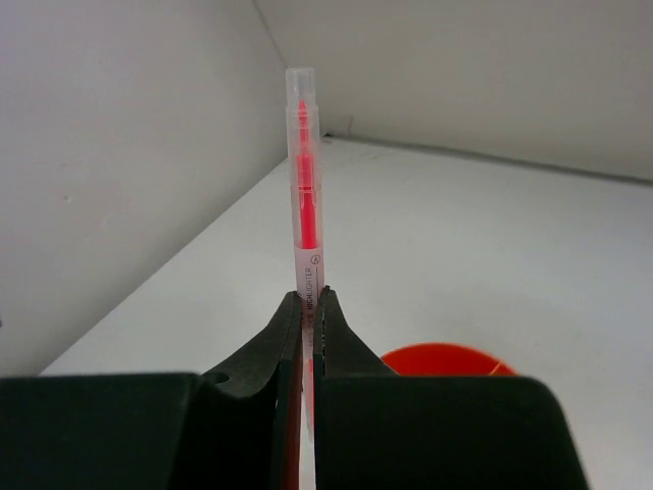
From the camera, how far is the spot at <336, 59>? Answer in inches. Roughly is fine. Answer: about 27 in
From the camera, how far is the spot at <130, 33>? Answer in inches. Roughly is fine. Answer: about 24 in
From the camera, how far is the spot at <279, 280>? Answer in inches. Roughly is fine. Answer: about 22 in
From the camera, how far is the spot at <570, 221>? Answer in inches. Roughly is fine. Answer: about 18 in
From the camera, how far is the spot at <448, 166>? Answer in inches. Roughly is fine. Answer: about 24 in
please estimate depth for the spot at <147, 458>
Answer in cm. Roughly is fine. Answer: about 3 cm
